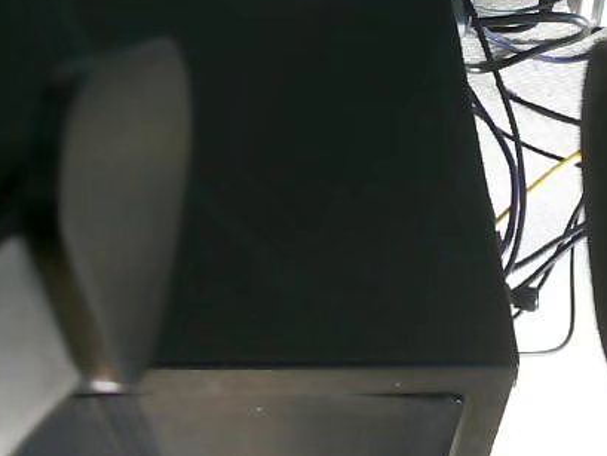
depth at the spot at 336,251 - 269 millimetres
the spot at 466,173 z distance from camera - 290 millimetres
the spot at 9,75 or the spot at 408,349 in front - the spot at 408,349
